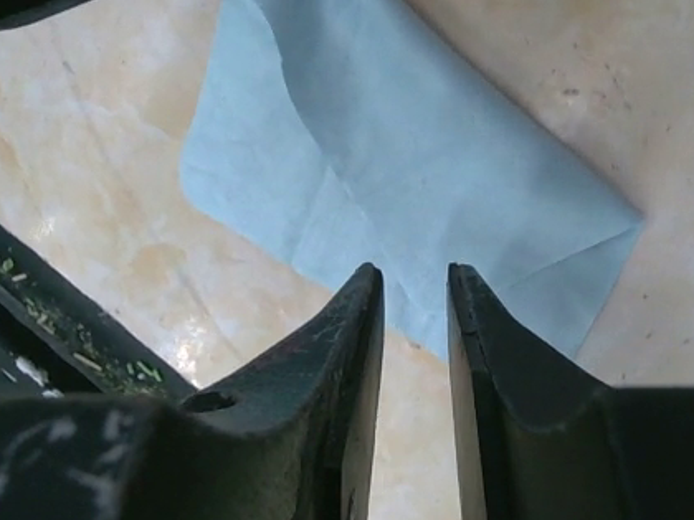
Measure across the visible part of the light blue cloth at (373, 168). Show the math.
Real size ~ 14.5 cm
Opposite edges: (218, 22), (571, 355)
Size in pixels = sqrt((571 - 218)**2 + (355 - 22)**2) = 485 px
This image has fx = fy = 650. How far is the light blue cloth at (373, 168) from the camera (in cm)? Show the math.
Depth = focal length * real size / size in pixels = 650 * 14.5 / 485 = 19.4 cm
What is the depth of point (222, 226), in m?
0.210
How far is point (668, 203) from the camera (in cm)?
16.4
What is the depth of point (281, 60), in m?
0.188
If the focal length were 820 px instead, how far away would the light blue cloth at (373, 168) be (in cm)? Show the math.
Depth = focal length * real size / size in pixels = 820 * 14.5 / 485 = 24.5 cm
